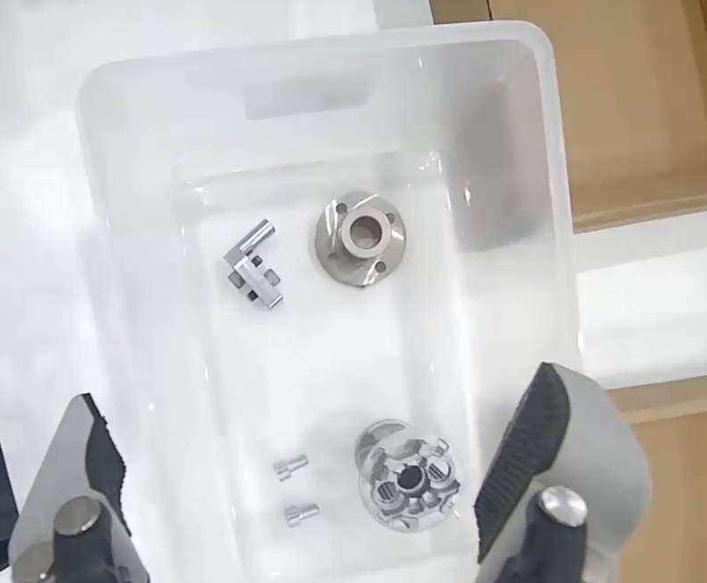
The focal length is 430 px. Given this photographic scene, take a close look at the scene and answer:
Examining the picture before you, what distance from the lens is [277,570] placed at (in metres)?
0.264

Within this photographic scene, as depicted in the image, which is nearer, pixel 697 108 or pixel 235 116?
pixel 235 116

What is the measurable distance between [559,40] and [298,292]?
24.7 centimetres

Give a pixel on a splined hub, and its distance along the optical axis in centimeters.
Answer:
[406, 488], 22.0 centimeters

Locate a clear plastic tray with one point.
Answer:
[325,49]

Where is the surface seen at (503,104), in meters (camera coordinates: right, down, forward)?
(0.071, -0.087, 0.217)

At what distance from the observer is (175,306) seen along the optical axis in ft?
0.869

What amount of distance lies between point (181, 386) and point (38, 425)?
9.1cm

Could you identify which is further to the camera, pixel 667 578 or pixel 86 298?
pixel 667 578

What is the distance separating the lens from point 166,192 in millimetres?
266

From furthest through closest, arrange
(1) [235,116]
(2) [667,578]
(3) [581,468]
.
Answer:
(2) [667,578]
(1) [235,116]
(3) [581,468]

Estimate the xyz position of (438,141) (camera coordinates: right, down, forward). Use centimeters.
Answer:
(5.0, -8.8, 27.2)

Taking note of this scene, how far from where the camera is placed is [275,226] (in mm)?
277

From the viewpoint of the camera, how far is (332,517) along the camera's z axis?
0.272 m

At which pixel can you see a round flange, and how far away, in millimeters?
[358, 236], 269 millimeters

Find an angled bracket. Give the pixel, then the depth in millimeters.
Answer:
[254, 272], 266 millimeters

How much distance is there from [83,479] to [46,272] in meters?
0.223

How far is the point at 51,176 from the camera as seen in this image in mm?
259

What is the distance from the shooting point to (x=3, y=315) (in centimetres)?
24.9

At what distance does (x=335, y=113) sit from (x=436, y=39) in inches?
2.63

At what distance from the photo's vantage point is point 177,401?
0.262 m
